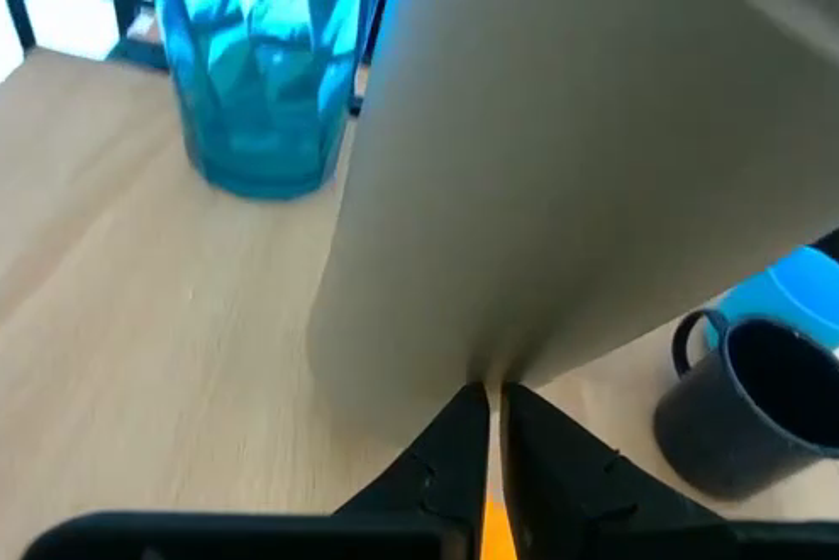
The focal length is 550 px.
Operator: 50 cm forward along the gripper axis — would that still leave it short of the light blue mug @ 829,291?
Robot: No
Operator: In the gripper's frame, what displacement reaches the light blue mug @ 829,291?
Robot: 29.2 cm right / 7.6 cm down / 31.2 cm forward
